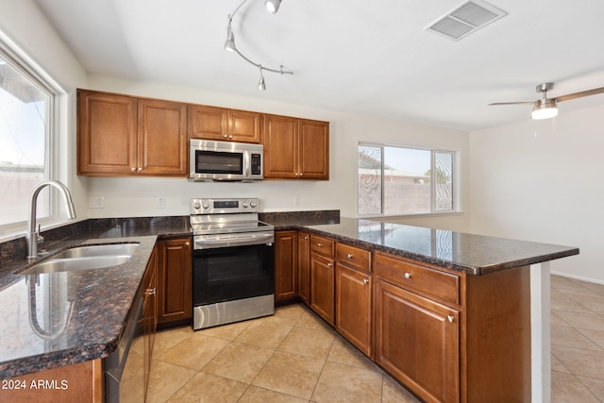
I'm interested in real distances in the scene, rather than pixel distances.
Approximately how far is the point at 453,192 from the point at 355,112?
2601 mm

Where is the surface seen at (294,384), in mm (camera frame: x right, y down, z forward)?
(-46, 1192, 1764)

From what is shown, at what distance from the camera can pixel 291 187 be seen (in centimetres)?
352

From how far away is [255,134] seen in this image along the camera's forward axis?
2.97m

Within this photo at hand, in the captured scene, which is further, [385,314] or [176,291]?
[176,291]

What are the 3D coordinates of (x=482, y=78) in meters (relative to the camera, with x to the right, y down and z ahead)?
(1.83, -1.24, 2.74)

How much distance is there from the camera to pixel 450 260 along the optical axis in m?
1.32

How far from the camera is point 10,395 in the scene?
0.60 meters

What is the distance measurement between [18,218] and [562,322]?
446 centimetres

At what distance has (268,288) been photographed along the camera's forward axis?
2.72 meters

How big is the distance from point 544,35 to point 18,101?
3.61m

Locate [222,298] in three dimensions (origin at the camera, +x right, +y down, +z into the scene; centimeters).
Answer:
(-74, 90, 252)

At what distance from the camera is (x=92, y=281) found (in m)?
1.07

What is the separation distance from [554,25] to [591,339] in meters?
2.52

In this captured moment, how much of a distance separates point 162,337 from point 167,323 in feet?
0.43

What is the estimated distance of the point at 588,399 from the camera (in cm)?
164

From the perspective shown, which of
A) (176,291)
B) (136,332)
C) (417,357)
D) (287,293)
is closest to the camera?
(136,332)

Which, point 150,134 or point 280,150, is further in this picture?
point 280,150

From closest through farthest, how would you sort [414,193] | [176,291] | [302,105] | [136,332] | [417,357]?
[136,332] → [417,357] → [176,291] → [302,105] → [414,193]

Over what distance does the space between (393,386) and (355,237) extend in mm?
980

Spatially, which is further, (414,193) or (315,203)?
(414,193)

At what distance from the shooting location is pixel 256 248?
2.63 meters

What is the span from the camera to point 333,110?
3777 millimetres
